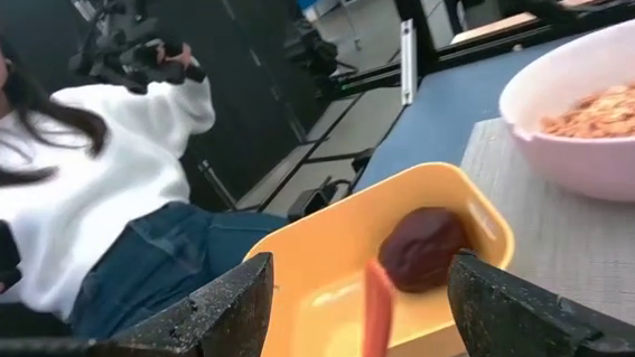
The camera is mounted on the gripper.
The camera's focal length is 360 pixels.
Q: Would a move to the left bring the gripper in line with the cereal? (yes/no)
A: No.
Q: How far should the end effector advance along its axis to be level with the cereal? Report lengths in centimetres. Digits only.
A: 17.6
